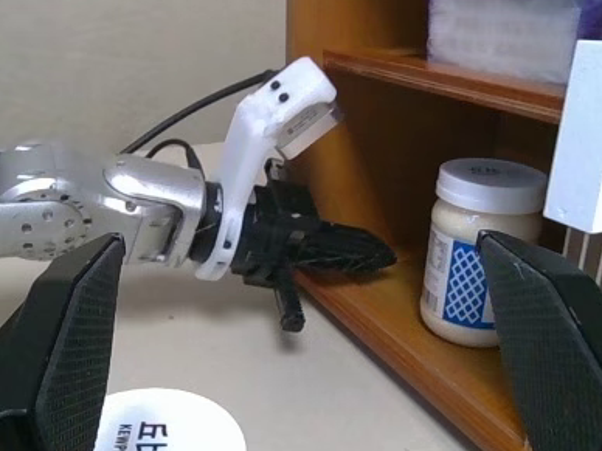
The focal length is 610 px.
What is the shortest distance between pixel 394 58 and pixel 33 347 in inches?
11.65

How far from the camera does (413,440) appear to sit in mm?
304

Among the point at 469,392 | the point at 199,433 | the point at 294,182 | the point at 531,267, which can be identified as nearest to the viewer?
the point at 531,267

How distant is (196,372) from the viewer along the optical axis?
346 mm

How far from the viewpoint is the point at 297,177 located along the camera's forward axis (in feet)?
1.266

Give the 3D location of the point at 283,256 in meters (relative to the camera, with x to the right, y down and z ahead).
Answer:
(-0.011, 0.017, 0.342)

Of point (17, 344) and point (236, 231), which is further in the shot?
point (236, 231)

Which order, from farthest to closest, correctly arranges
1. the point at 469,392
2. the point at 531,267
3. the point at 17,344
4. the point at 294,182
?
1. the point at 294,182
2. the point at 469,392
3. the point at 531,267
4. the point at 17,344

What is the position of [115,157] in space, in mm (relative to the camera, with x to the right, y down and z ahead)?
(-97, -36, 312)

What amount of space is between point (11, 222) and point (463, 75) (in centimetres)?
22.2

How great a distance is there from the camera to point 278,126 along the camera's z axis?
0.298 metres

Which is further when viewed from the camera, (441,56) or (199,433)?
(441,56)

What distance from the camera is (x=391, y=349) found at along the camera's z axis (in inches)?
13.16

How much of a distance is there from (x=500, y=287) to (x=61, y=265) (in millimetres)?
72

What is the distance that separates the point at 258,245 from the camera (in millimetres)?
327

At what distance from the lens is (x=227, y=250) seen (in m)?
0.318

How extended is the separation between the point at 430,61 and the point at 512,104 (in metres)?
0.092

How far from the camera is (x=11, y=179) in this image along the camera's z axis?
278mm

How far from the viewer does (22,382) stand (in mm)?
68

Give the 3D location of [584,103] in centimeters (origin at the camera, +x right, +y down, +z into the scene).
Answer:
(8.5, -3.7, 19.1)

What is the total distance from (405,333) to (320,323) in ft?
0.228

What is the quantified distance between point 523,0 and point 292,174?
0.538 ft
